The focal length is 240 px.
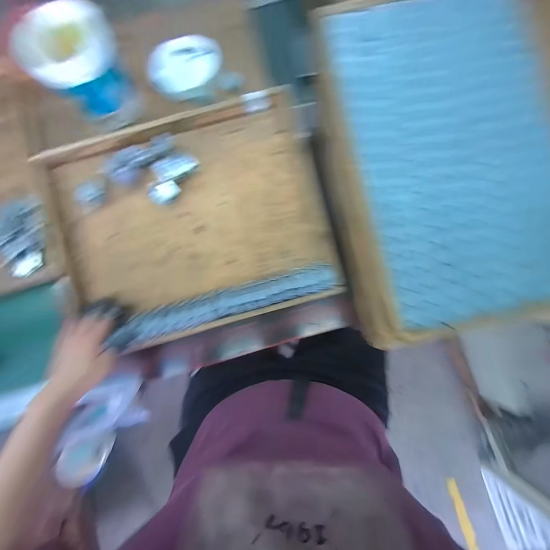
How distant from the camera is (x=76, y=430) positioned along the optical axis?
740 mm

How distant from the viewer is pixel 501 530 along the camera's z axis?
933 millimetres

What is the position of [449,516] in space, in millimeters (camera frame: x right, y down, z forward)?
(738, 1022, 1001)

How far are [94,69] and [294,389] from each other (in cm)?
59.9

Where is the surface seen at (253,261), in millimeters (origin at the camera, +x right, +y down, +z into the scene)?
(-44, -27, 479)

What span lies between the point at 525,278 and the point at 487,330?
2.703 feet

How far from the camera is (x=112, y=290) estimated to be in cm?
49.2

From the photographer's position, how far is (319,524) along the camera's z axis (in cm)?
19.1

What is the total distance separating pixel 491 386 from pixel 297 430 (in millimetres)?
1055

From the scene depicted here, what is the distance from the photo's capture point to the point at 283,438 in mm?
294

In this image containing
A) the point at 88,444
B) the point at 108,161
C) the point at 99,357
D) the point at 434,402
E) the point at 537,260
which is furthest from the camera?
the point at 434,402

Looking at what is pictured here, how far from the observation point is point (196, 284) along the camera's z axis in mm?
475

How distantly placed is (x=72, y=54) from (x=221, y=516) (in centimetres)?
60.0

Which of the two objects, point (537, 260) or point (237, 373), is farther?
point (237, 373)

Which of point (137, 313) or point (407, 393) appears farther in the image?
point (407, 393)

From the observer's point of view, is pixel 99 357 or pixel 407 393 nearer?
pixel 99 357

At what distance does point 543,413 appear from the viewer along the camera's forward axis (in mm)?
804

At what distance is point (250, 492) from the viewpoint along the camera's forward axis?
21.0 centimetres

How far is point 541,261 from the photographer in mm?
318

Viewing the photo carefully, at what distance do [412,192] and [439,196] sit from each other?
3.7cm

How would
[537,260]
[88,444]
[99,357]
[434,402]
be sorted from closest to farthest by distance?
[537,260], [99,357], [88,444], [434,402]

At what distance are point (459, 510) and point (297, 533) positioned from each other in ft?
4.465

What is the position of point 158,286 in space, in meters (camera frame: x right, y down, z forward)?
(-0.231, 0.023, 0.471)
